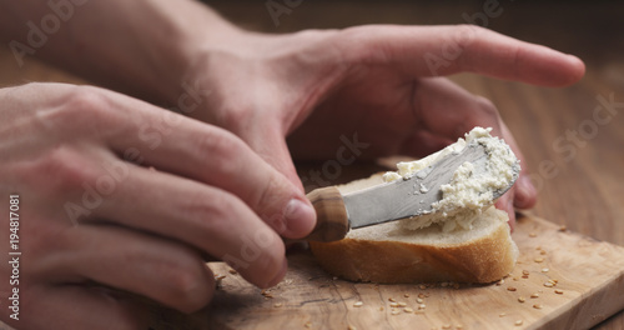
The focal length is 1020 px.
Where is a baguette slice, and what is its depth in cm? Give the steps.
Position in the image: (419, 251)
Opposite edges: (310, 246), (517, 251)
Span in pixels = sqrt((517 - 310)^2 + (251 - 246)^2) = 207 px
Actual span ≈ 8.0 cm
Depth = focal length * actual span / span in pixels = 1020 * 8.0 / 207 = 39.4 cm
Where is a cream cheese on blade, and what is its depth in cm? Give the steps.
Position in the image: (462, 183)
Opposite edges: (398, 224), (512, 151)
Span in pixels = sqrt((512 - 398)^2 + (224 - 151)^2) = 135 px
Actual span ≈ 5.1 cm
Depth = focal length * actual span / span in pixels = 1020 * 5.1 / 135 = 38.5 cm
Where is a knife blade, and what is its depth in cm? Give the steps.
Position in the image: (391, 198)
Opposite edges: (306, 238), (516, 168)
Span in pixels = sqrt((516 - 306)^2 + (238 - 168)^2) = 221 px
Actual span ≈ 8.3 cm
Depth = focal length * actual span / span in pixels = 1020 * 8.3 / 221 = 38.3 cm
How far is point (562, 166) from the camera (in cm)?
56.0
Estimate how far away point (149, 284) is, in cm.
34.5
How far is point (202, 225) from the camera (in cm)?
33.9
